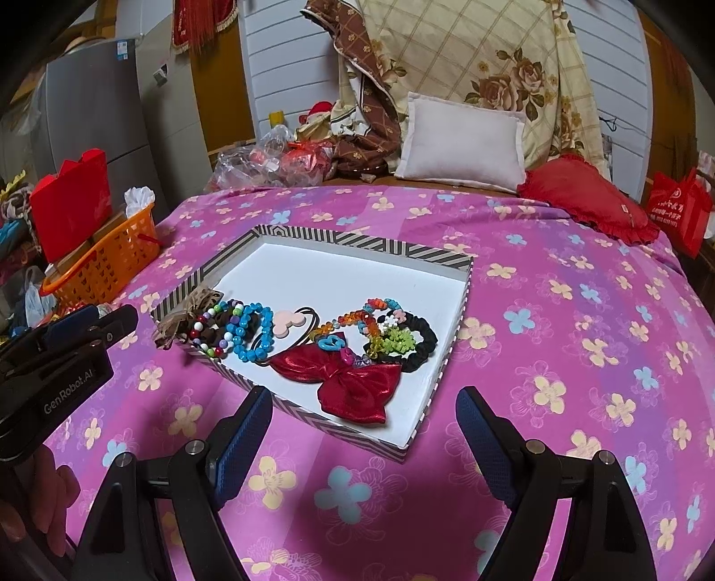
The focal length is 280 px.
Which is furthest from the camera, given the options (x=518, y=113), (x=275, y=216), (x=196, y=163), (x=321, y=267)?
(x=196, y=163)

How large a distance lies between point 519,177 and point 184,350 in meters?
0.896

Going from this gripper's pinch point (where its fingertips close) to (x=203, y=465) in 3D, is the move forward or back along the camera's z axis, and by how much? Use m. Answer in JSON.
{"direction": "back", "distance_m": 0.065}

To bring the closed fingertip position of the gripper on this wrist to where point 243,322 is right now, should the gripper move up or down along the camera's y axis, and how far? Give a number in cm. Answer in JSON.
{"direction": "up", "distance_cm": 3.2}

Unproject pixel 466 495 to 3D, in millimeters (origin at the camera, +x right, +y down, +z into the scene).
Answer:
(73, 121, 150)

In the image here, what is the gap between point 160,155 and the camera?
3.772 ft

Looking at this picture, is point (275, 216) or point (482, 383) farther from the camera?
point (275, 216)

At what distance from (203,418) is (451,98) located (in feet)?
3.597

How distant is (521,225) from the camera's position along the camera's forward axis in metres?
0.423

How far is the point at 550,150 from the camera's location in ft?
2.114

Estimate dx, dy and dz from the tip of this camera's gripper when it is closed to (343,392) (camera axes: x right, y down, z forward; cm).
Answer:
(-1.2, 1.5, 5.7)

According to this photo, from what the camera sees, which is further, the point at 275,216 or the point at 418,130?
the point at 418,130

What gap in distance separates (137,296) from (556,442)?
0.614 meters

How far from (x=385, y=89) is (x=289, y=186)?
0.456m

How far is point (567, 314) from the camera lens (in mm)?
259

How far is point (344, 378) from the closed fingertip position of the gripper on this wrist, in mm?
76

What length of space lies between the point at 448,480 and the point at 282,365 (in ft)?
0.520

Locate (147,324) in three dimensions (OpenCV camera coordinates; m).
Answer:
(-0.309, 0.010, 0.315)

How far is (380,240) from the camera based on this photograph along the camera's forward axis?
12.96 inches

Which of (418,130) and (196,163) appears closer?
(418,130)

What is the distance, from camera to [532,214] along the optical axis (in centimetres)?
43.4

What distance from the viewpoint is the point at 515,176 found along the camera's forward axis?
644mm

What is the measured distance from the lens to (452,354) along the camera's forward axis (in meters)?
0.241

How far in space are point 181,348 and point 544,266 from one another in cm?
49.7

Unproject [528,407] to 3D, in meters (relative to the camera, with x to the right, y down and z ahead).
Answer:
(0.140, 0.075, 0.190)

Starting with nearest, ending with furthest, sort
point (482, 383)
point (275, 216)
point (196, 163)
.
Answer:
1. point (482, 383)
2. point (275, 216)
3. point (196, 163)

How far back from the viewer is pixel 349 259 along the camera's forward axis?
36.2 cm
